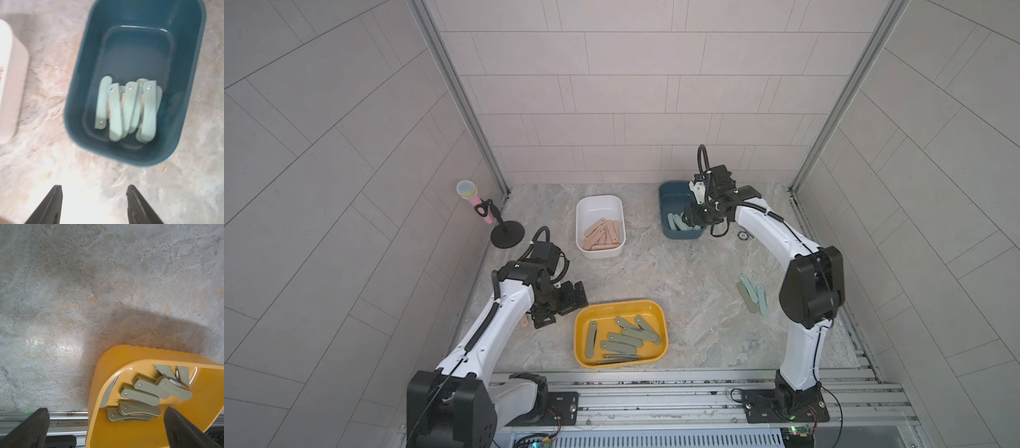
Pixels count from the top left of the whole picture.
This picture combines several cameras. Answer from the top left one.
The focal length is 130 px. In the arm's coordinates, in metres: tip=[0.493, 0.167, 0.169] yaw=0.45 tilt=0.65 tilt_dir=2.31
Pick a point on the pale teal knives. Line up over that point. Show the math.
Pale teal knives: pixel (115, 110)
Spot straight below the gripper: (111, 158)
Offset right in the picture ≈ 0.011 m
Offset up in the picture ≈ 0.082 m
Picture right, in the arm's axes = (cos(yaw), sin(yaw)) = (cos(0.45), sin(0.45)) = (0.900, 0.435)
Picture up, in the arm's axes = (-sin(yaw), cos(yaw)) = (-0.435, 0.900)
Move = offset right × picture right + offset up × picture up = 0.011 × (0.900, 0.435) + 0.082 × (-0.435, 0.900) = (-0.026, 0.079) m
Goal = tip + move = (0.493, 0.167) + (-0.026, 0.079) = (0.467, 0.246) m
Distance to move = √((-0.026)² + 0.079²) = 0.083 m
Lined up before moving (within 0.02 m)? 0.083 ≥ 0.02, so no
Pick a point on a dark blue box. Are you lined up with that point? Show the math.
Dark blue box: pixel (84, 78)
Spot straight below the gripper: (111, 158)
Offset right in the picture ≈ -0.047 m
Offset up in the picture ≈ 0.140 m
Picture right, in the arm's axes = (cos(yaw), sin(yaw)) = (cos(0.45), sin(0.45)) = (0.900, 0.435)
Picture up, in the arm's axes = (-sin(yaw), cos(yaw)) = (-0.435, 0.900)
Move = offset right × picture right + offset up × picture up = -0.047 × (0.900, 0.435) + 0.140 × (-0.435, 0.900) = (-0.103, 0.106) m
Goal = tip + move = (0.493, 0.167) + (-0.103, 0.106) = (0.390, 0.273) m
Distance to move = √((-0.103)² + 0.106²) = 0.148 m
Lined up (within 0.02 m)? 0.148 ≥ 0.02, so no
